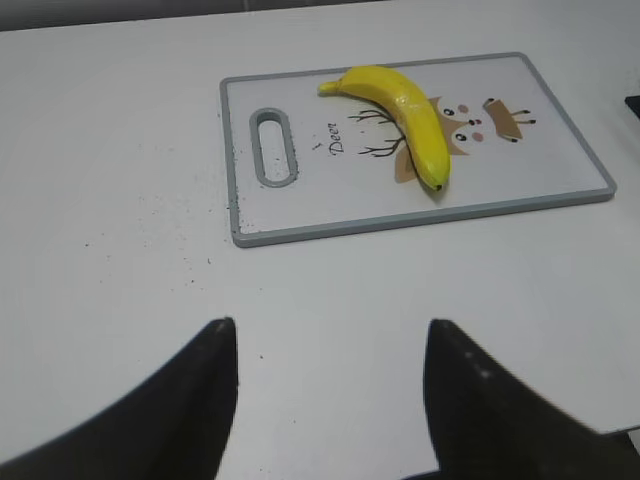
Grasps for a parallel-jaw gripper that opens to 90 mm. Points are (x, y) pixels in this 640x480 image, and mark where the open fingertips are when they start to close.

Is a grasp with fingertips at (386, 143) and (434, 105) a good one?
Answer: Yes

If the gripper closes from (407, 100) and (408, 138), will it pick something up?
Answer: No

